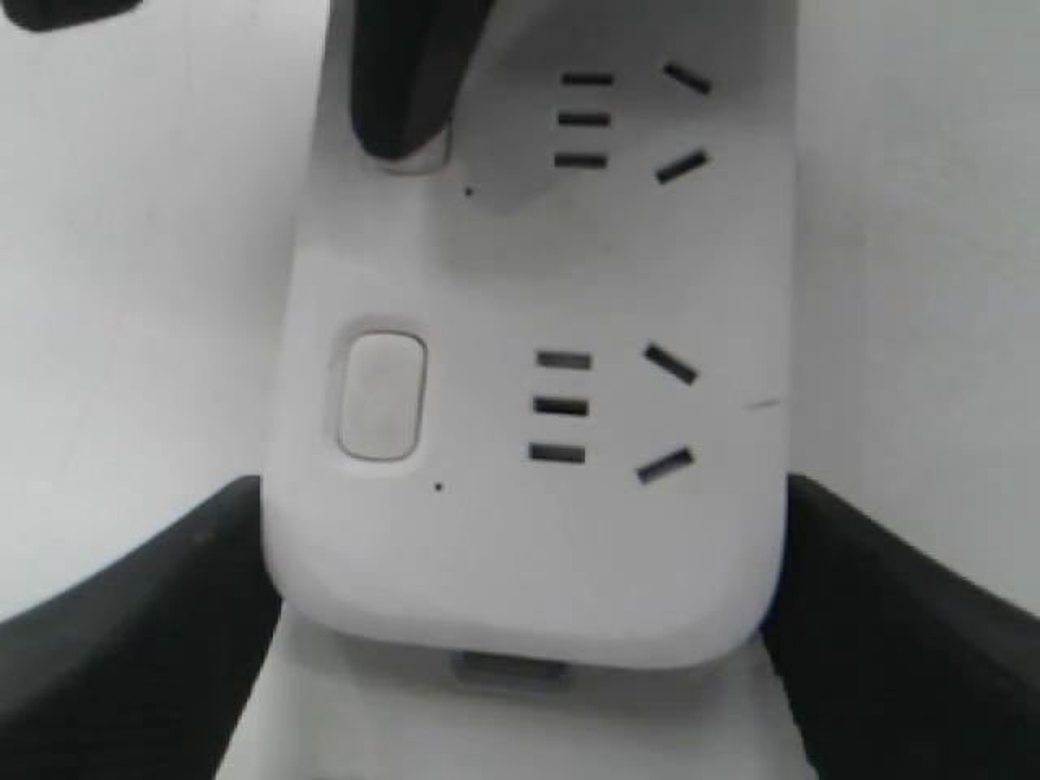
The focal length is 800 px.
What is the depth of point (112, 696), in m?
0.079
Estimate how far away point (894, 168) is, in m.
0.140
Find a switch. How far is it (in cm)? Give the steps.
Pixel: (384, 389)
Edge pixels: (376, 461), (389, 333)
Apparent span = sqrt((389 - 376)^2 + (461 - 333)^2) = 129 px
Real span ≈ 1.8 cm
Distance = focal length * real span / apparent span = 800 * 1.8 / 129 = 11.2 cm
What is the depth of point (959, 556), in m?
0.126
